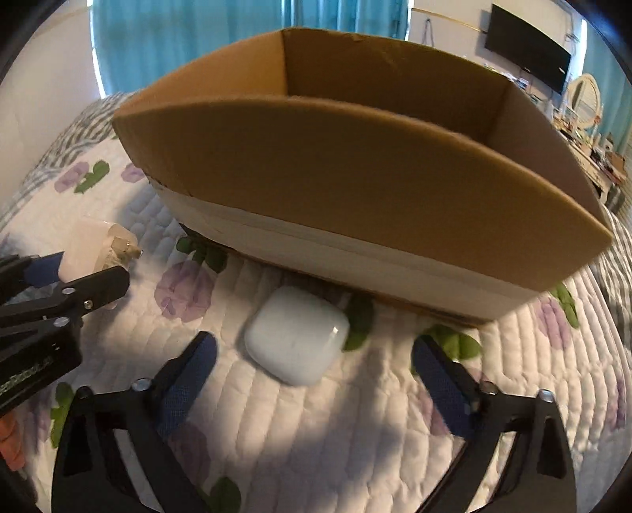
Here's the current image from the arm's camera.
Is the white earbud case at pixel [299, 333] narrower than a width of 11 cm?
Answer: yes
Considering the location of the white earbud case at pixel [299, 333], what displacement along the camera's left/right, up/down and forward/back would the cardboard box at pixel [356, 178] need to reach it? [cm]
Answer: left 1.8, down 5.5, forward 6.0
